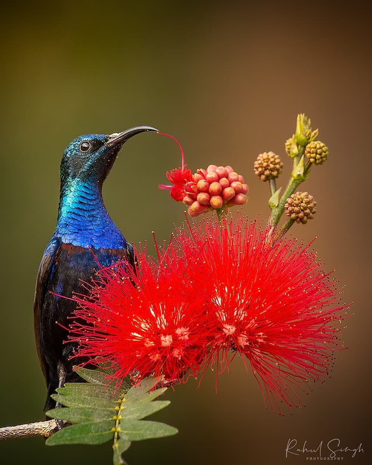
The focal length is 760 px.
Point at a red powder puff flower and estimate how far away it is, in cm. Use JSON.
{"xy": [265, 304], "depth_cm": 24.4}
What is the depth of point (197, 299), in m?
0.239
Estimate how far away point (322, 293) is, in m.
0.255
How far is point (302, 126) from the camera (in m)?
0.293
